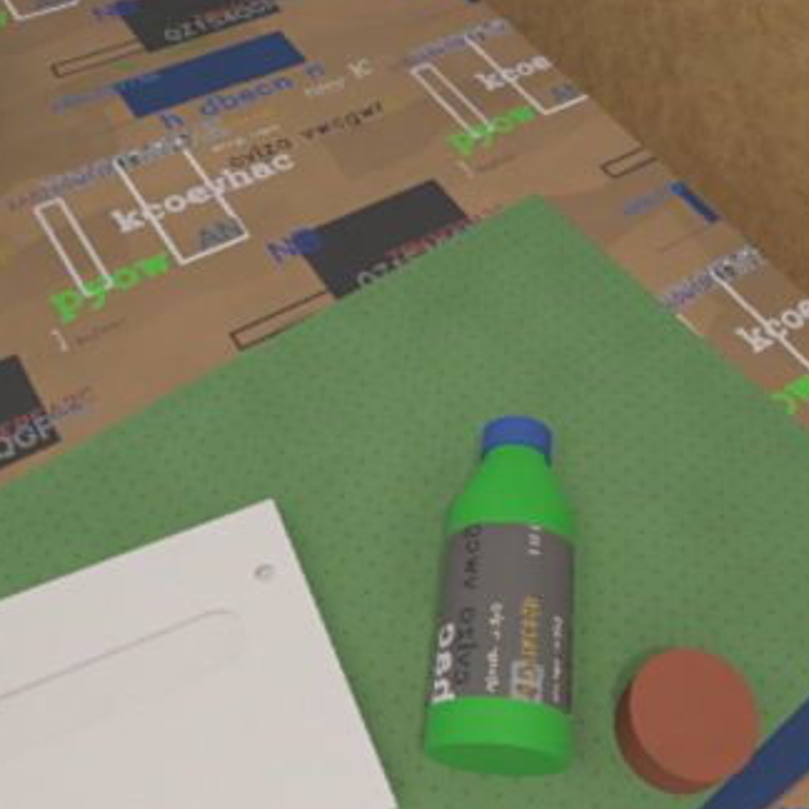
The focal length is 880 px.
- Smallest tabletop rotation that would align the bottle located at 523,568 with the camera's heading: 6 deg
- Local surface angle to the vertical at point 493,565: 72 deg
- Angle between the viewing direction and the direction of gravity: 33 deg
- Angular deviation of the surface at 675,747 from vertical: 90 deg
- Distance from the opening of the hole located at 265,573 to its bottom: 5 millimetres
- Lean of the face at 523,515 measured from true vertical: 85 deg
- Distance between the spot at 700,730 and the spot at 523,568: 87 millimetres
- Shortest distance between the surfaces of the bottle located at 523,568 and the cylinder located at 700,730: 21 millimetres
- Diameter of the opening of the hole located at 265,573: 8 millimetres
